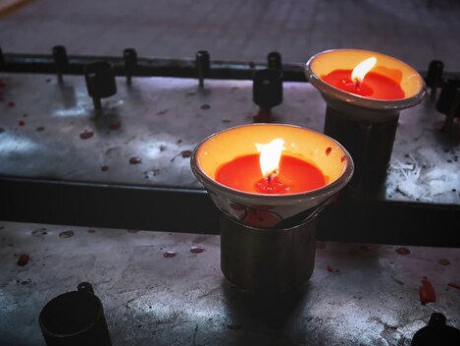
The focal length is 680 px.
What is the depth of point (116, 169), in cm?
56.3
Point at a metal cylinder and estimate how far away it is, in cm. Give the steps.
Location: (267, 256)
Opposite edges: (221, 254), (313, 258)
Size in pixels = sqrt((313 - 221)**2 + (258 - 254)**2) = 92 px
Physical size ~ 5.5 cm
Depth = focal length * physical size / size in pixels = 680 * 5.5 / 92 = 40.7 cm
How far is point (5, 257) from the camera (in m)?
0.480
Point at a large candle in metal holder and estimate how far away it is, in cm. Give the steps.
Location: (271, 217)
Opposite edges: (263, 292), (275, 125)
Size in pixels = sqrt((275 - 263)**2 + (292 - 125)**2) = 167 px
Physical size ~ 9.8 cm
Depth = focal length * physical size / size in pixels = 680 * 9.8 / 167 = 39.9 cm
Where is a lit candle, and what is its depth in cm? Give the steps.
Location: (270, 171)
Opposite edges: (217, 169), (323, 174)
Size in pixels = sqrt((323 - 217)**2 + (174 - 169)**2) = 106 px
Physical size ~ 6.3 cm
Depth = focal length * physical size / size in pixels = 680 * 6.3 / 106 = 40.4 cm
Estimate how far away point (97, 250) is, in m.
0.484
